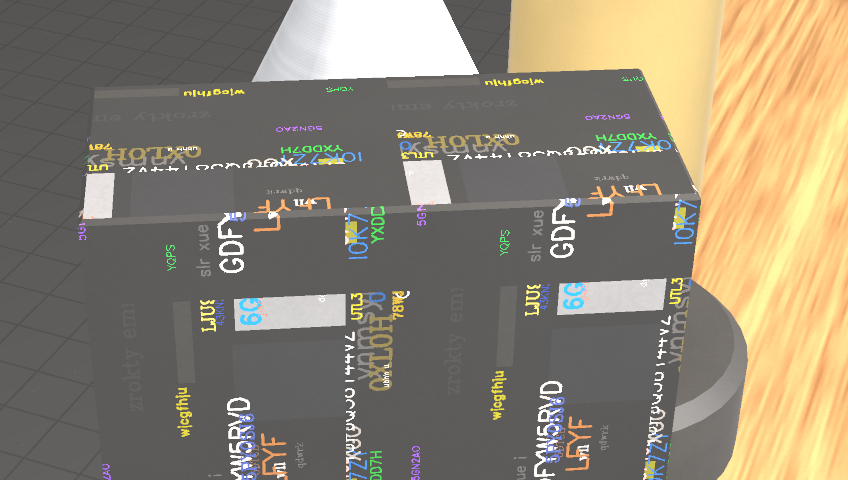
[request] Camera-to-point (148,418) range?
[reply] 286 mm
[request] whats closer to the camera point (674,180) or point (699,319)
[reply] point (674,180)
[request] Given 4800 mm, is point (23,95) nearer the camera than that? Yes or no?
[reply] yes
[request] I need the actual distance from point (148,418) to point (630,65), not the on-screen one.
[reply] 162 mm
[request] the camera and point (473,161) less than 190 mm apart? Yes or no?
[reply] no
